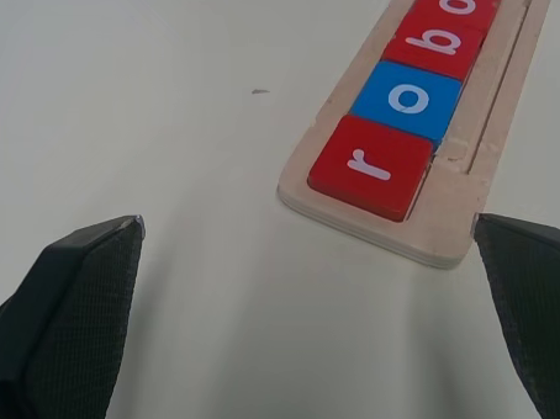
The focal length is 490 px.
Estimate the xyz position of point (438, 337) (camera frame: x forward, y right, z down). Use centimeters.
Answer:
(13.6, 4.3, 3.5)

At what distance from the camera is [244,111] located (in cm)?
18.7

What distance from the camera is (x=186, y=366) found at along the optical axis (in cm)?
13.3

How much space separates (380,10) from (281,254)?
0.136 meters

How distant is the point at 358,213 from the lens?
14.8 cm

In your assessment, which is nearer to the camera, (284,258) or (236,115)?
(284,258)

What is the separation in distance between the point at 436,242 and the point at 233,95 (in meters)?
0.097

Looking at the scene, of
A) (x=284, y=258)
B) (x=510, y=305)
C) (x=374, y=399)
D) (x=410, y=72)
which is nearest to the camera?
(x=510, y=305)

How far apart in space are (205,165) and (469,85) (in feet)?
0.333

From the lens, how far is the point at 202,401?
5.00 inches

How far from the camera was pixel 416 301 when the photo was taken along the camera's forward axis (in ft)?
0.465

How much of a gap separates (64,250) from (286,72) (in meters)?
0.144

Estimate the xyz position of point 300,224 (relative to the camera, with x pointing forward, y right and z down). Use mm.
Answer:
(156, 6, 5)

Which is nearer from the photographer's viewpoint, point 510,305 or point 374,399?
point 510,305

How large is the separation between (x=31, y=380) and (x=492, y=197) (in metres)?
0.145

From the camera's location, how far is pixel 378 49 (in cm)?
19.4

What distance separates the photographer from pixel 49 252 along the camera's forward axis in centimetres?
7.6

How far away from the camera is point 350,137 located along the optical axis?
15.9 cm

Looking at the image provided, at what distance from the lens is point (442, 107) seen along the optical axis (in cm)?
16.7

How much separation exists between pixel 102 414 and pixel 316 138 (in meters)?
0.112

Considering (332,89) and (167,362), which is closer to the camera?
(167,362)

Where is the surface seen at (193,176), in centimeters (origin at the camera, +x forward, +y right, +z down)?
(16.9, -3.0, -1.1)

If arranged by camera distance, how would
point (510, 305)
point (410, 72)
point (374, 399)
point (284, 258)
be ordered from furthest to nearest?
1. point (410, 72)
2. point (284, 258)
3. point (374, 399)
4. point (510, 305)
